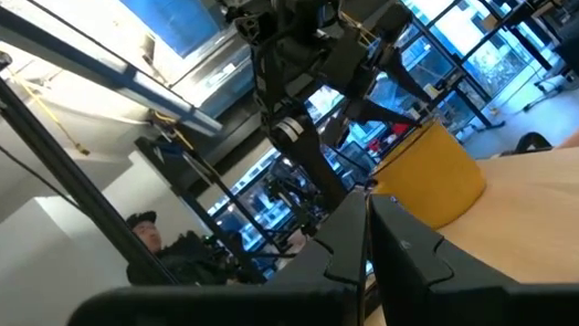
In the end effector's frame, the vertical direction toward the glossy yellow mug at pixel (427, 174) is down.
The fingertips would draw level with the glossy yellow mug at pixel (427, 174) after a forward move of 10.6 in.
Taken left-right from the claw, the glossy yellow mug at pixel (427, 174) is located 3.3 in right.
